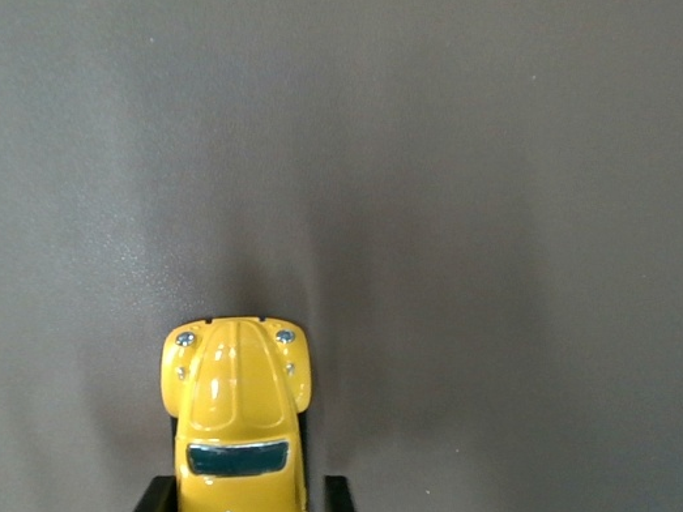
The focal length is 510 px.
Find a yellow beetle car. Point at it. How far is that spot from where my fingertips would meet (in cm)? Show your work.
Where the fingertips would meet: at (250, 502), depth ≈ 16.4 cm
Yellow beetle car: at (235, 374), depth ≈ 14.6 cm
Ahead = object depth - fingertip depth = 14.6 - 16.4 = -1.8 cm
Right of the fingertips ≈ -0.3 cm
Down from the fingertips ≈ -4.4 cm
Total distance = √(ahead² + right² + down²) = √((-1.8)² + (-0.3)² + (-4.4)²) = 4.8 cm
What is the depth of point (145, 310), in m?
0.169
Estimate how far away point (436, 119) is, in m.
0.166
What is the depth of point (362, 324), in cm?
17.4
